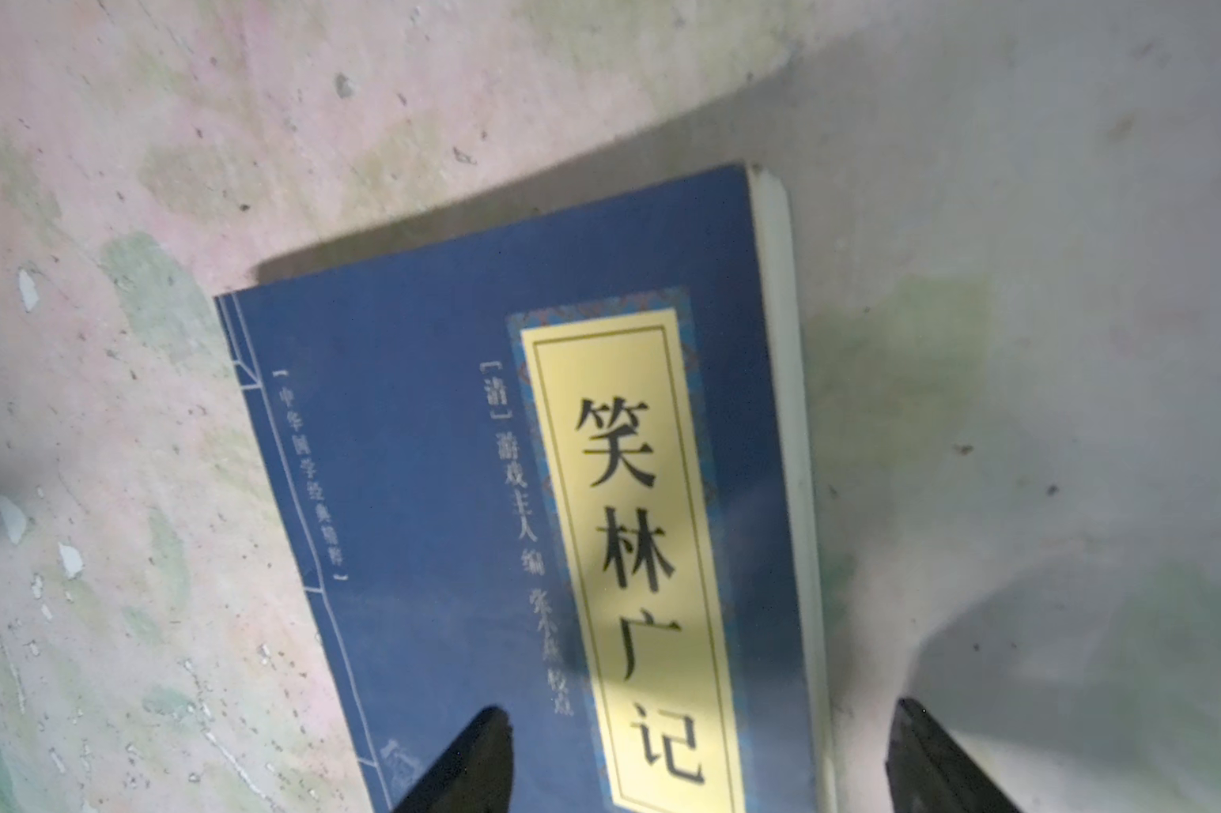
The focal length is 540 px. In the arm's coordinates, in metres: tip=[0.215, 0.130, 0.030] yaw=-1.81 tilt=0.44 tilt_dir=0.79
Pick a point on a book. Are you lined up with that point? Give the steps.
Book: at (528, 396)
Where the gripper would land: (690, 722)
Gap right in the image ~ -0.030 m
Gap up in the image ~ 0.053 m
Image right, in the arm's axes = (cos(yaw), sin(yaw)) = (cos(-1.81), sin(-1.81)) = (-0.237, -0.972)
Image up, in the arm's axes = (-sin(yaw), cos(yaw)) = (0.972, -0.237)
Move = gap right * image right + gap up * image up = -0.030 * (-0.237, -0.972) + 0.053 * (0.972, -0.237) = (0.059, 0.017) m
New position = tip + move = (0.215, 0.130) + (0.059, 0.017) = (0.274, 0.147) m
Distance to move = sqrt(0.059**2 + 0.017**2) = 0.061 m
Lined up (within 0.02 m)? 0.061 >= 0.02, so no
